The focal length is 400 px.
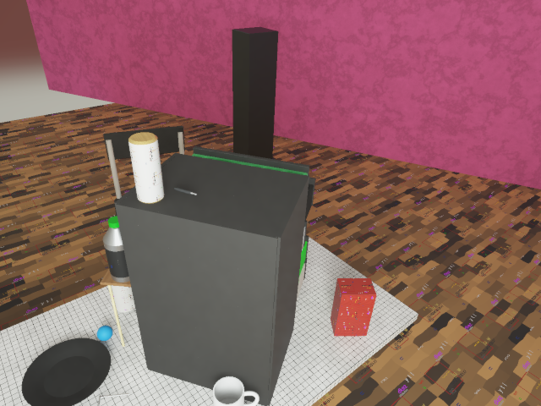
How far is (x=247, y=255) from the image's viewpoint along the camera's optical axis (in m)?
0.764

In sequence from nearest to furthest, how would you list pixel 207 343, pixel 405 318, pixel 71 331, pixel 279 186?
pixel 279 186
pixel 207 343
pixel 71 331
pixel 405 318

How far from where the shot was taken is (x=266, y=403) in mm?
993

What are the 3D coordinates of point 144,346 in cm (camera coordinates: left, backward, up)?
(32.3, -102.3, -36.6)

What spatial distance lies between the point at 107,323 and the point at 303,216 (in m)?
0.698

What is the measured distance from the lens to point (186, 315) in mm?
911

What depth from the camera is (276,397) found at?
3.357 ft

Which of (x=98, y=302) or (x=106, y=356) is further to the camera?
(x=98, y=302)

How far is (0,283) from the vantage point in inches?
91.78

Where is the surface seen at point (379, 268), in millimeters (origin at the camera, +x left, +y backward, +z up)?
(-705, -2579, -422)

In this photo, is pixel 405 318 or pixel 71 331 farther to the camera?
pixel 405 318

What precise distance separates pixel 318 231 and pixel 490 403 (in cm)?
144.8

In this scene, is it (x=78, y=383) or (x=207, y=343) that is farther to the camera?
(x=78, y=383)

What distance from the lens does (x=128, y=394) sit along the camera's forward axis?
3.314ft

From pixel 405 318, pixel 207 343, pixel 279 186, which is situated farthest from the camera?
pixel 405 318

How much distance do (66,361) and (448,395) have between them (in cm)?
163.5

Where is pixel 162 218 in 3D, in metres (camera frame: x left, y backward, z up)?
(0.210, -0.779, -0.030)

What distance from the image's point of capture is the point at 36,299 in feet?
7.342

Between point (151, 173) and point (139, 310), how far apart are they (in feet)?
1.225

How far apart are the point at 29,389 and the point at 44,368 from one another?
0.218 ft

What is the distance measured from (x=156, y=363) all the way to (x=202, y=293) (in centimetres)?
33.0

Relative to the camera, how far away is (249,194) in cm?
85.0

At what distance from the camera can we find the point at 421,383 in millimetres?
1891
